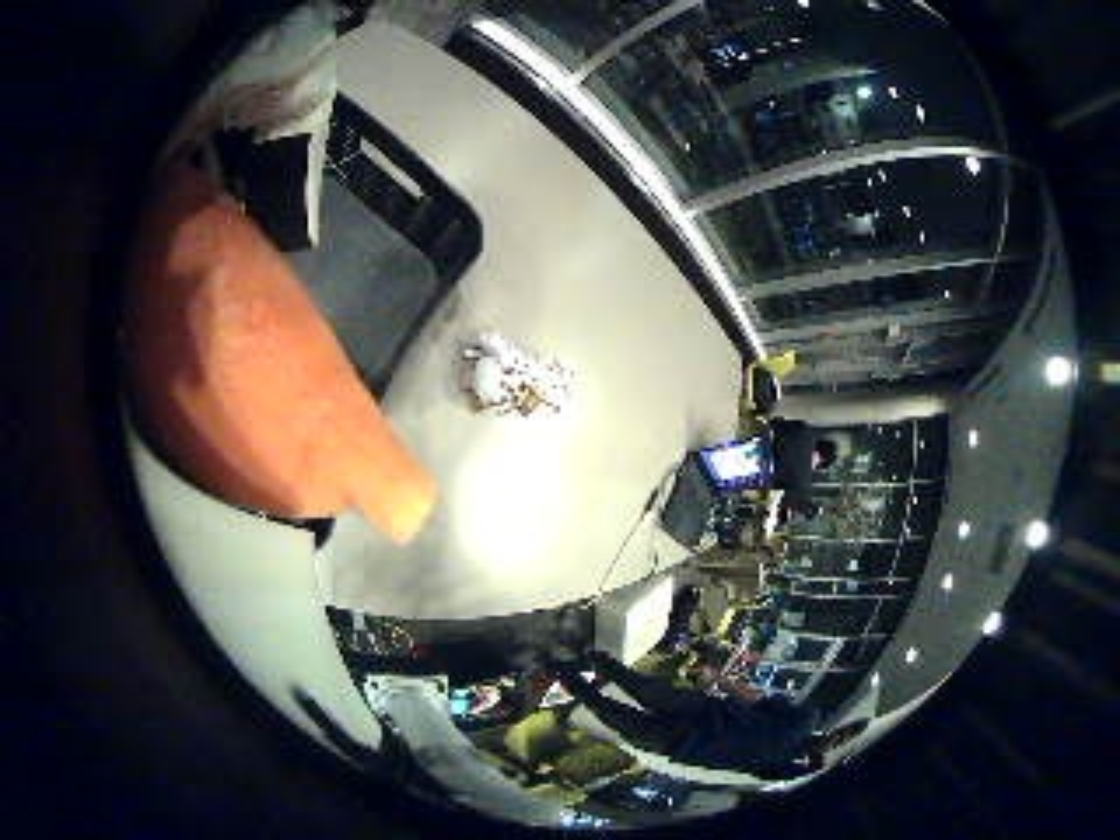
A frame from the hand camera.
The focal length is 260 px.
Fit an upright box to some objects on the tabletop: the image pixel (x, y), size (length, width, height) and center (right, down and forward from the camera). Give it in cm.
- crumpled white plastic wrapper: [502, 376]; [12.8, 9.1, 10.0]; [-6.1, -5.5, 35.8] cm

